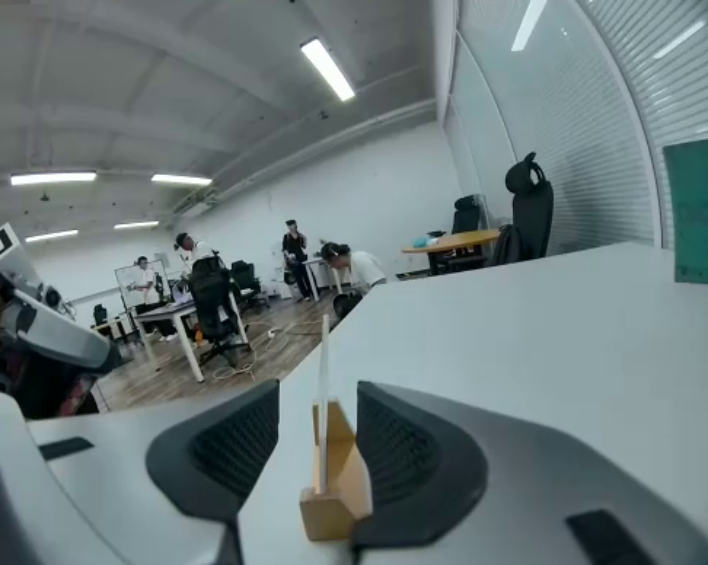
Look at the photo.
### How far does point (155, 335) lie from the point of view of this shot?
Approximately 376.1 cm.

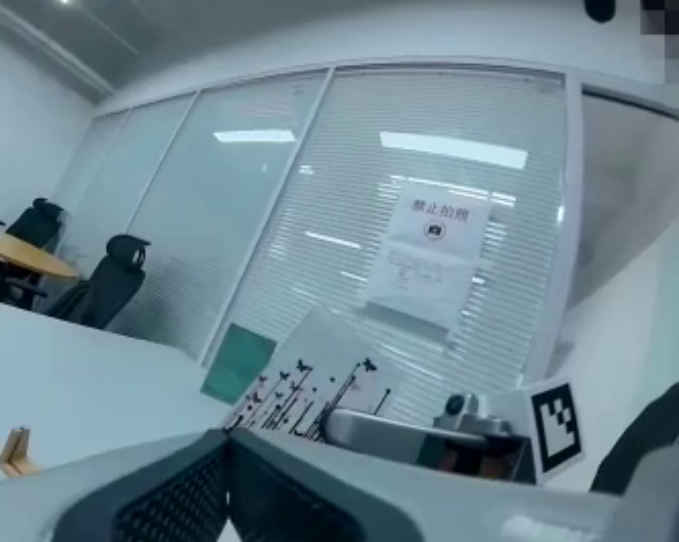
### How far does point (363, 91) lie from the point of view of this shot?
Approximately 146.4 cm.

